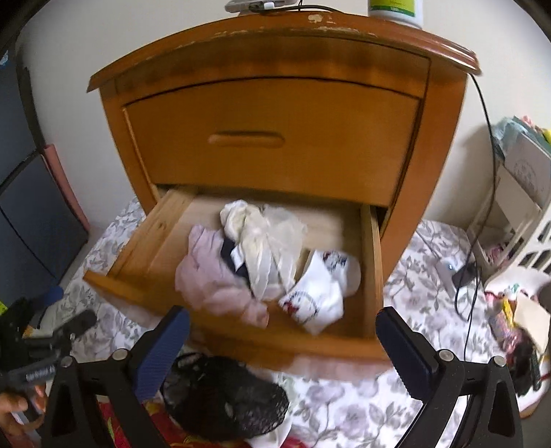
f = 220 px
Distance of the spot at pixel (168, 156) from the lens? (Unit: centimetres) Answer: 29.4 centimetres
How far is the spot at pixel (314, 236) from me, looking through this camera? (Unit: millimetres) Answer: 370 millimetres
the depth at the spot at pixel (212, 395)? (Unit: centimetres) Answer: 21.0 centimetres
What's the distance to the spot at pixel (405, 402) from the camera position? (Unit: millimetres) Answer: 271 millimetres
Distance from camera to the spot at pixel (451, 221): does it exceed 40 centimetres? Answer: yes
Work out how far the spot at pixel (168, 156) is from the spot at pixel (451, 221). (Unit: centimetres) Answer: 86.5 centimetres
